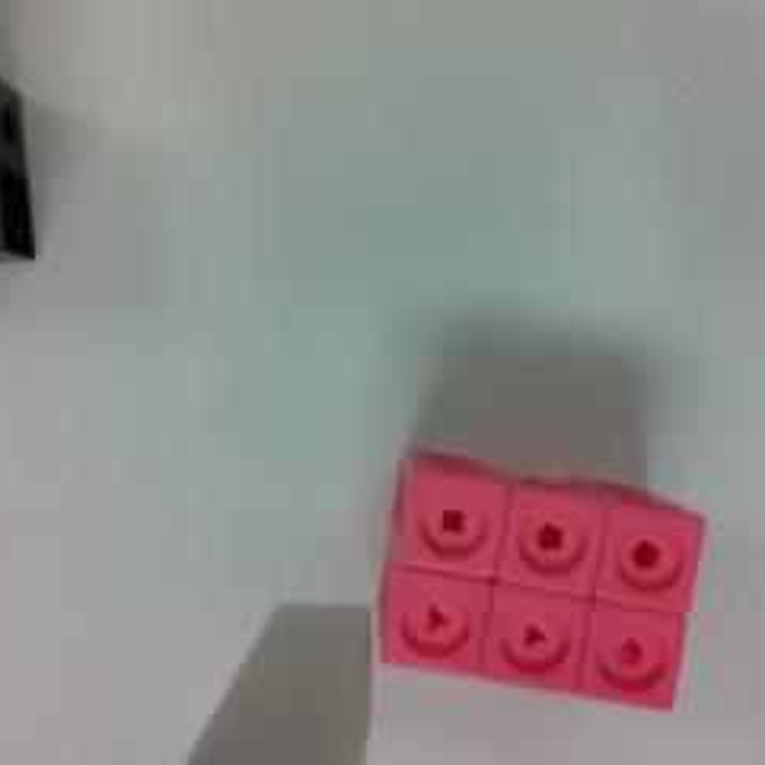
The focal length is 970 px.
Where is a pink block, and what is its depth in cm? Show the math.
Pixel: (635, 645)
Opposite edges: (624, 703), (640, 609)
Size in the image = sqrt((640 - 624)^2 + (703 - 609)^2) = 95 px
True size: about 1.9 cm
Depth = focal length * true size / size in the image = 970 * 1.9 / 95 = 19.4 cm
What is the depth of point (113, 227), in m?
0.224
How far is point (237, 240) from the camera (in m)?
0.226
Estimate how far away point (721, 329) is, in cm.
23.3
